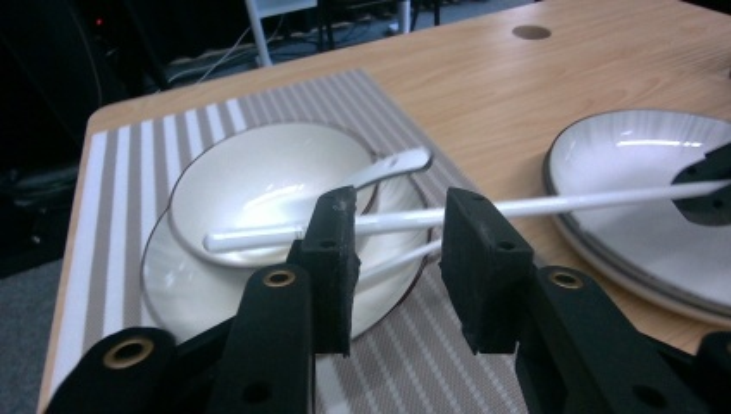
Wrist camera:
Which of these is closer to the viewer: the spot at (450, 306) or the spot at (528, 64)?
spot at (450, 306)
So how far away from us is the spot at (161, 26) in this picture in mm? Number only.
1802
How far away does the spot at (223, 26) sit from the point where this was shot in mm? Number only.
1890
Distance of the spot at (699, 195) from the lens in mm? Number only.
150
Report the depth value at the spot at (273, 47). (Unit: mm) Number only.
1977
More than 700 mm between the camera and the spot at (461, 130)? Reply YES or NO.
NO.
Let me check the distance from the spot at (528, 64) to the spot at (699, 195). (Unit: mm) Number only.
335
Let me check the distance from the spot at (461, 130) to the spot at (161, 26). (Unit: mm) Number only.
1977
